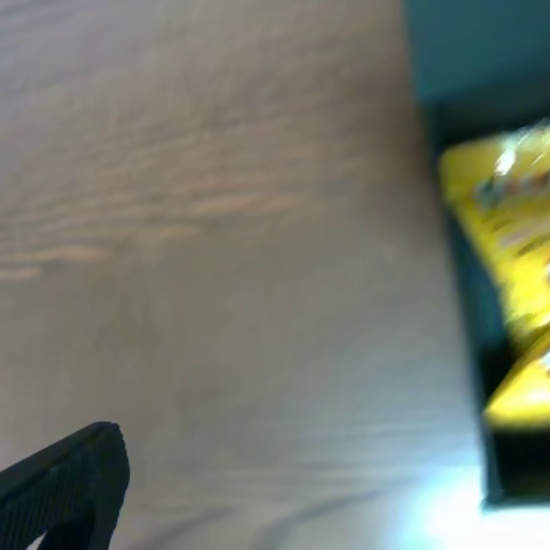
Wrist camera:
[request] In the wrist image, what vertical offset does the yellow wrapper at [527, 181] have from the end effector's pointing axis? Use a full sentence.
[reply] The up/down move of the end effector in its own frame that lines it up with the yellow wrapper at [527, 181] is 0.6 centimeters up.
[request] Compared with the jaws, is the yellow wrapper at [527, 181] on the left or the right? Use a full sentence.
[reply] For alignment with the yellow wrapper at [527, 181], the direction of travel is right.
[request] Quick check: fingertips to the yellow wrapper at [527, 181], along the approach axis, how far? Use a full sentence.
[reply] The axial distance from the jaws to the yellow wrapper at [527, 181] is 17.3 centimeters.
